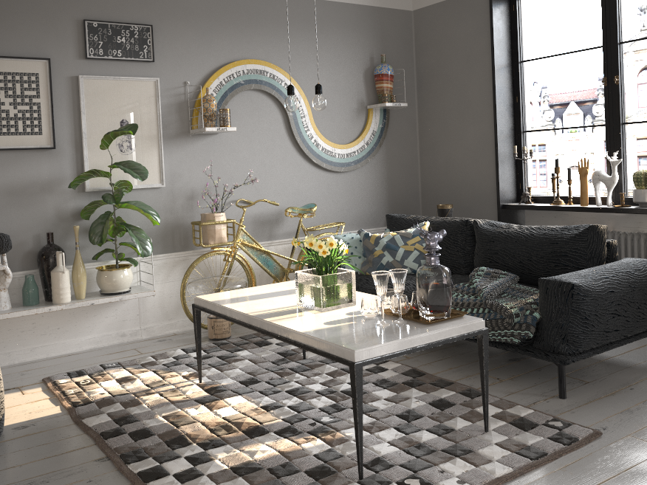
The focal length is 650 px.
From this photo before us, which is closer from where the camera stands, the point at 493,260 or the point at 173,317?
the point at 493,260

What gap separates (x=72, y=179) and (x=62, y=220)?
0.95ft

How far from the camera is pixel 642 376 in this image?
11.7ft

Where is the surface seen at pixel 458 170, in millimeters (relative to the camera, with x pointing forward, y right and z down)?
(5877, 1211, -645)

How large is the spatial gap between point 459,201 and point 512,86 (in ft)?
3.62

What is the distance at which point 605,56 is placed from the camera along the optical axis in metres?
4.82

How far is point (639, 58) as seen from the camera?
3543 cm

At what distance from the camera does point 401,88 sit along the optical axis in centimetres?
608

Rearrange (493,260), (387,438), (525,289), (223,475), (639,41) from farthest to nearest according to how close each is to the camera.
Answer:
(639,41)
(493,260)
(525,289)
(387,438)
(223,475)

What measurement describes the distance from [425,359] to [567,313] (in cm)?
104

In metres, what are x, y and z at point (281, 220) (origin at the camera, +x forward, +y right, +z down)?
(5.42, -0.35, -0.18)

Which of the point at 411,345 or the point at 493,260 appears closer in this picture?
the point at 411,345

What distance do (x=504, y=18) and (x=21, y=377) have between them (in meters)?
4.52

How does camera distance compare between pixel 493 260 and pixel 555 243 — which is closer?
pixel 555 243

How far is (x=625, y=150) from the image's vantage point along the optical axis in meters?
4.85

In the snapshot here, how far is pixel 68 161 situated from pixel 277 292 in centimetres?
187

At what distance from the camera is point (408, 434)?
2.94m

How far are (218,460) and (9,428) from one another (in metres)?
1.18

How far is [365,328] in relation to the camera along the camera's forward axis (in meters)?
2.79

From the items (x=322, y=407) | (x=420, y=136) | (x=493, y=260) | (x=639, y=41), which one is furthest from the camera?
(x=639, y=41)

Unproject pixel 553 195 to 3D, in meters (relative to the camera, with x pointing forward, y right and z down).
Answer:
(5.28, 1.84, -0.38)

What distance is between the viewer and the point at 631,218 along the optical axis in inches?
194

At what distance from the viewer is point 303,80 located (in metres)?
5.44
